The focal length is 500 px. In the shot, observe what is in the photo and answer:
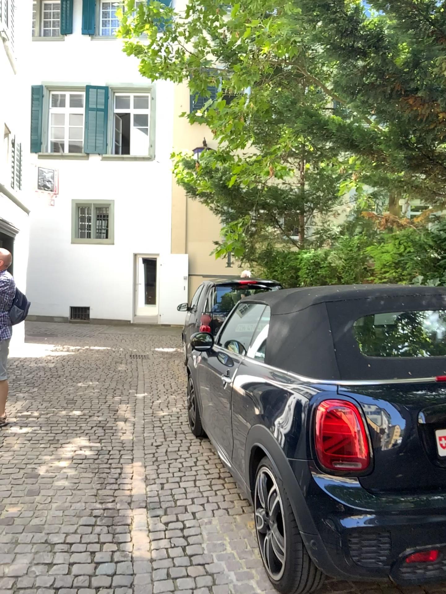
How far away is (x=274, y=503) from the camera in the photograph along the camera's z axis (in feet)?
7.48

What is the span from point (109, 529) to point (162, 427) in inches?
81.9

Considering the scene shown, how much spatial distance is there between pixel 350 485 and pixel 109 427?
3404 mm

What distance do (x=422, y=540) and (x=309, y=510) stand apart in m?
0.45

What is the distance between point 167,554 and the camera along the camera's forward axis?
8.69 feet

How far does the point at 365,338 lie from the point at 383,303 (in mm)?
307

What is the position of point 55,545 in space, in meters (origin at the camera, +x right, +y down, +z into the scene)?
(-0.91, 1.36, 2.70)

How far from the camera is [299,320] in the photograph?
259 cm

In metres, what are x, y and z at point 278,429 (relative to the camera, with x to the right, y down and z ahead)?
(0.24, 0.59, 2.19)

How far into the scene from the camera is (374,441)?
2014mm

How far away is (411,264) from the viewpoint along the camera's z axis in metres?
4.61

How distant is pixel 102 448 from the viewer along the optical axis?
4301mm

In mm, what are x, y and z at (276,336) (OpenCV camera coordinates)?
(278, 219, 2646)

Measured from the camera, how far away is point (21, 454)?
3.99 m

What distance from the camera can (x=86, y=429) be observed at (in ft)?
15.7

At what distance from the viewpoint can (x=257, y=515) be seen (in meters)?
2.54

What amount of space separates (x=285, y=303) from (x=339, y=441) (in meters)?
0.89

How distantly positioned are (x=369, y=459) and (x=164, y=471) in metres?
2.21
